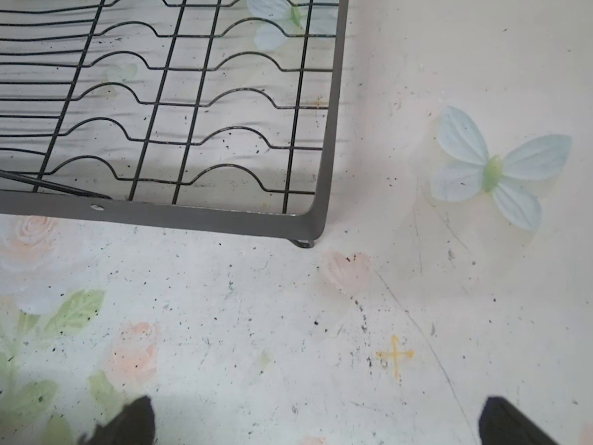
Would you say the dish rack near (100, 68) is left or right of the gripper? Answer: Left.
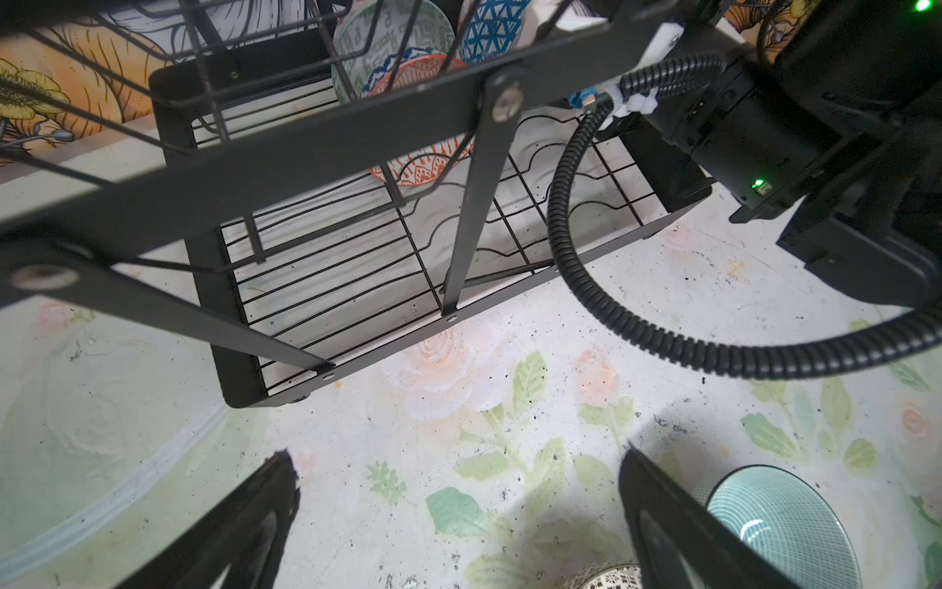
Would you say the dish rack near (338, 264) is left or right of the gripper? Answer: Left.
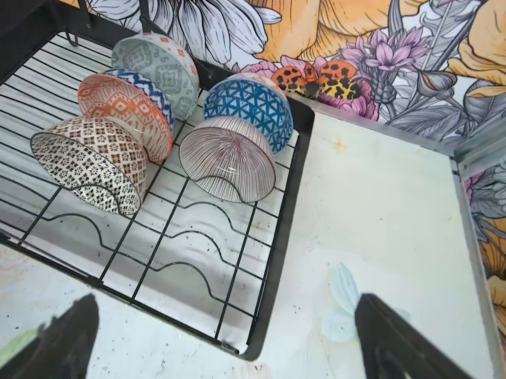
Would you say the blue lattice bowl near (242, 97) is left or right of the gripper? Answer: Right.
